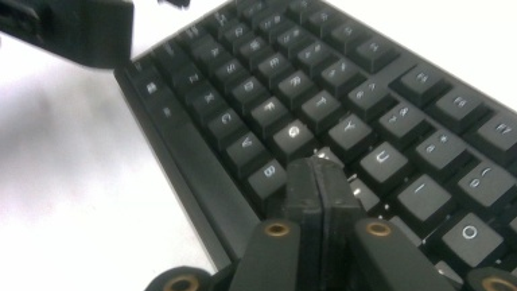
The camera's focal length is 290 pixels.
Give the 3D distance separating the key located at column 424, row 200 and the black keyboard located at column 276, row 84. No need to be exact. distance from the key located at column 424, row 200 to the black keyboard located at column 276, row 84 is roughly 9 cm
